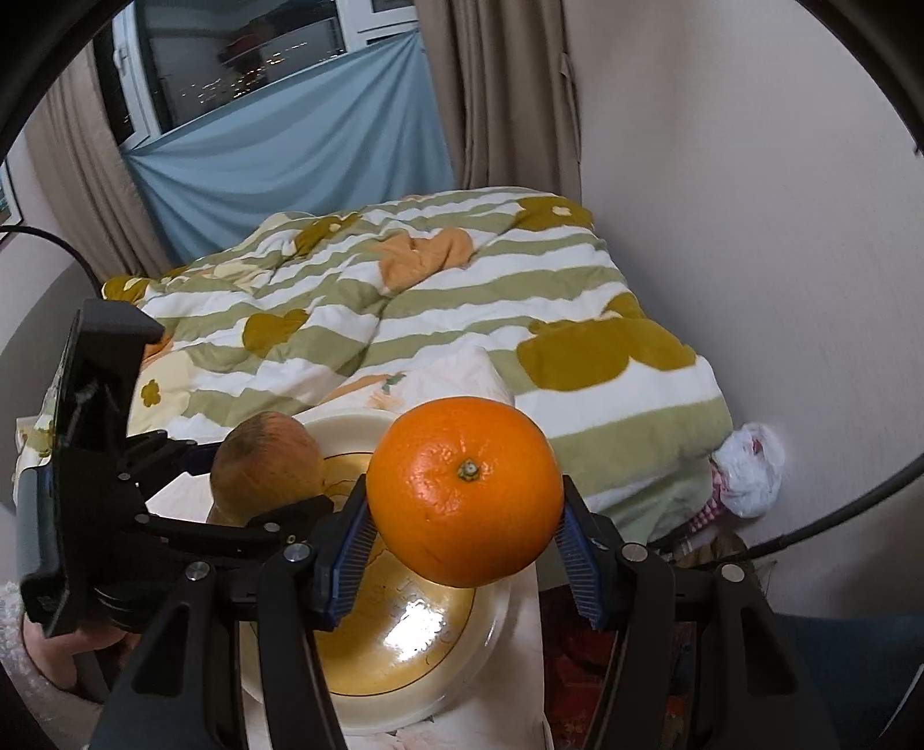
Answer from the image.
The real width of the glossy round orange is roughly 5.3 centimetres.
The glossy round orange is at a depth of 8.6 centimetres.
